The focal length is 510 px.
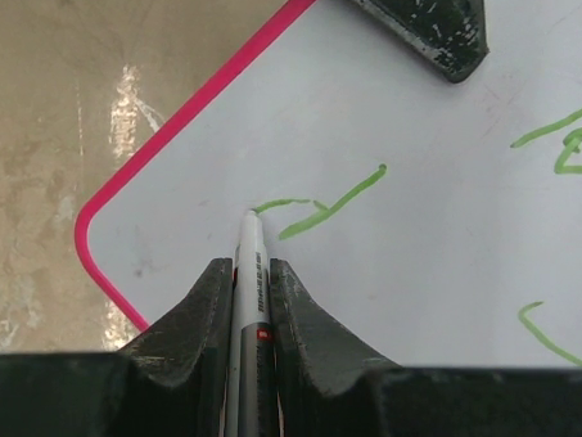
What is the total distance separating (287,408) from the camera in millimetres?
81

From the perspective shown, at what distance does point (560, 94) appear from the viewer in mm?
155

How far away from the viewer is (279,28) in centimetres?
16.5

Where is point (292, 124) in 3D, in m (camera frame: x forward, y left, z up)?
(0.175, 0.000, 0.033)

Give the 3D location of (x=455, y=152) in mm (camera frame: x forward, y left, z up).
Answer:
(167, -53, 21)

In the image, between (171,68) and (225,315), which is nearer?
(225,315)

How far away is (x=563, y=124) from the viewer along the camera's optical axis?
15.7cm

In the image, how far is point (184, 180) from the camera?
191 millimetres

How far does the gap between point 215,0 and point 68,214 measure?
0.148 m

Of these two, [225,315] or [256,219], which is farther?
[256,219]

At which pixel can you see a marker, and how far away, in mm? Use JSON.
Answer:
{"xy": [249, 242], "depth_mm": 153}

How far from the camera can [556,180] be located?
16.4cm

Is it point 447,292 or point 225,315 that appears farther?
point 447,292

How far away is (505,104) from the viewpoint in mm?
159

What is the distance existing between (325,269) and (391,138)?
53 millimetres

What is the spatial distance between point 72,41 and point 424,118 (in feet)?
0.704

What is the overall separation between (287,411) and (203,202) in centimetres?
12.2

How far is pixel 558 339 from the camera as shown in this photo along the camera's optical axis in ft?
0.597
